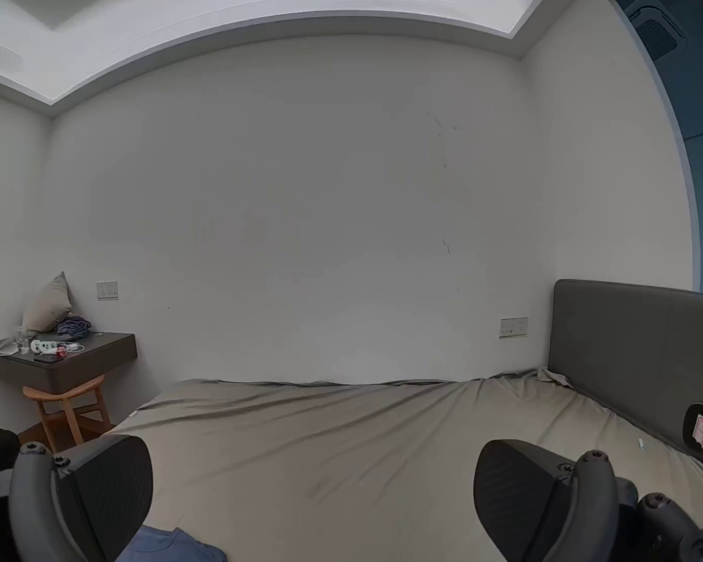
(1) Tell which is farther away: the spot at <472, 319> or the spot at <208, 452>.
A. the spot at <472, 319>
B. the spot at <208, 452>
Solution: A. the spot at <472, 319>
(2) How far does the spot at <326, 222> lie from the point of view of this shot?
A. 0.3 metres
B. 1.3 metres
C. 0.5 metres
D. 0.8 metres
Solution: B. 1.3 metres
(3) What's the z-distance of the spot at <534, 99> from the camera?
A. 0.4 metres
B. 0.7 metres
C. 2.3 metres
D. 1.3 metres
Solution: D. 1.3 metres
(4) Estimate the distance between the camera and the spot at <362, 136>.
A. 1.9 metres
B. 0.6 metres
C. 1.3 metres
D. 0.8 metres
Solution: C. 1.3 metres
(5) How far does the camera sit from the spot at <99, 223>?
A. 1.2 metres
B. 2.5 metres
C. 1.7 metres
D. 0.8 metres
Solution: A. 1.2 metres
